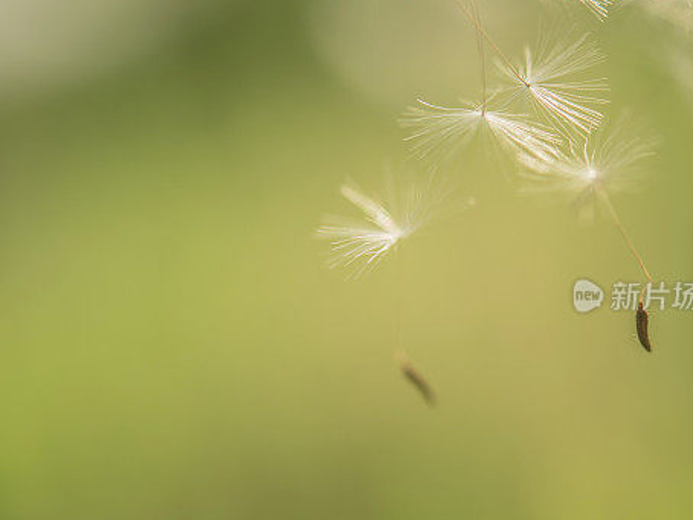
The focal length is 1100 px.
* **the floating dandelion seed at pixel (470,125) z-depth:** 0.077 meters
